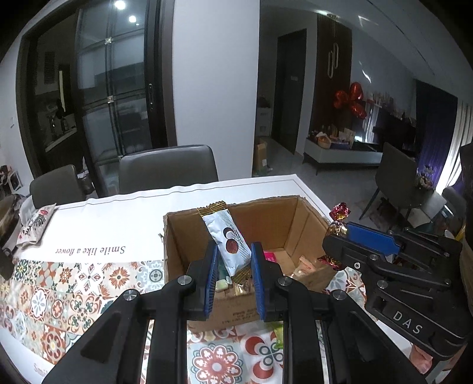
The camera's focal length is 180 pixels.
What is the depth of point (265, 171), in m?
1.638
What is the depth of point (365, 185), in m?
2.102
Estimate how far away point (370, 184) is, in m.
2.149
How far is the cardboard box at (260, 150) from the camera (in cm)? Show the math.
Actual span: about 29.2 cm
Edge pixels: (260, 138), (260, 171)
Apparent span = 171 - 138 = 33 px
Depth = focal length * actual span / apparent span = 180 * 29.2 / 33 = 159.3 cm
